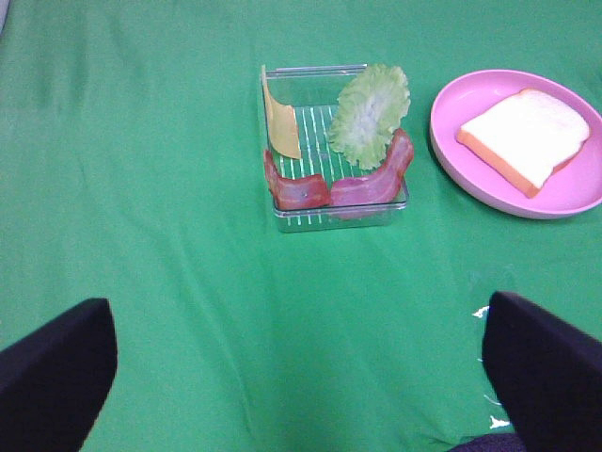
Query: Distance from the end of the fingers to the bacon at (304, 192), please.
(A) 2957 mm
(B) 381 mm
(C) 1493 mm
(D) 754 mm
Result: (B) 381 mm
